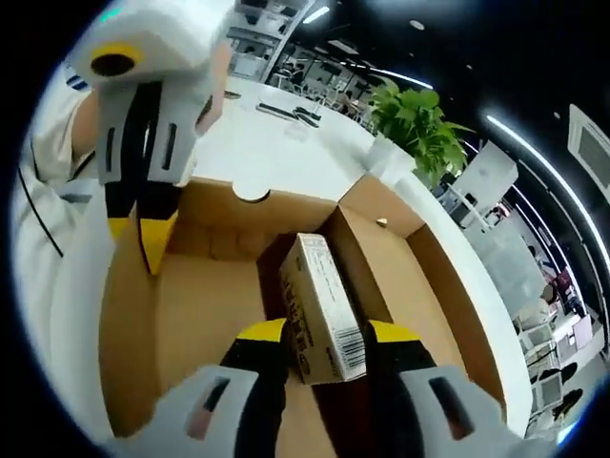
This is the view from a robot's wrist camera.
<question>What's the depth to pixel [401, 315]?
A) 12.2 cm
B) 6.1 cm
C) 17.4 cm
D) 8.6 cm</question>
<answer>A</answer>
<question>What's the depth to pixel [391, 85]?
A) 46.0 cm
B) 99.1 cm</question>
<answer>A</answer>
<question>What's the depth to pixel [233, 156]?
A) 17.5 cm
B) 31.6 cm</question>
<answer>B</answer>
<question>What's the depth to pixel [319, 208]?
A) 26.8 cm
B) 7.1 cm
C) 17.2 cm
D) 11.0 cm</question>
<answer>C</answer>
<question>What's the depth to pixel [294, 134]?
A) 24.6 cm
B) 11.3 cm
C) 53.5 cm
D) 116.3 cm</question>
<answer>C</answer>
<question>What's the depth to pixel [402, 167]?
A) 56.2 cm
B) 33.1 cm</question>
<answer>A</answer>
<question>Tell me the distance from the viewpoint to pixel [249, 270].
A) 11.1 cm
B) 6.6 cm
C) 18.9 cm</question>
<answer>C</answer>
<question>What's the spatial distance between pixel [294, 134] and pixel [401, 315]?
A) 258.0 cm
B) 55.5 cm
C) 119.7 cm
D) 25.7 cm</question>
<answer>B</answer>
